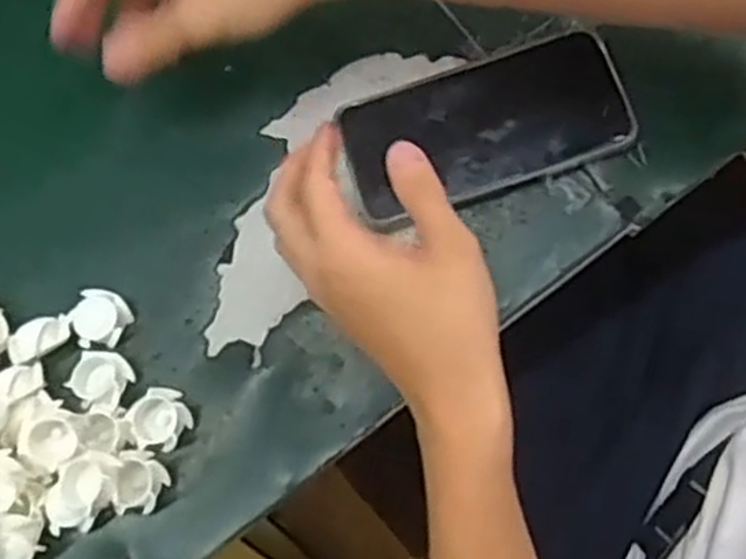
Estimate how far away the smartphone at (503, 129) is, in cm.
52.4
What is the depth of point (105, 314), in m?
0.48
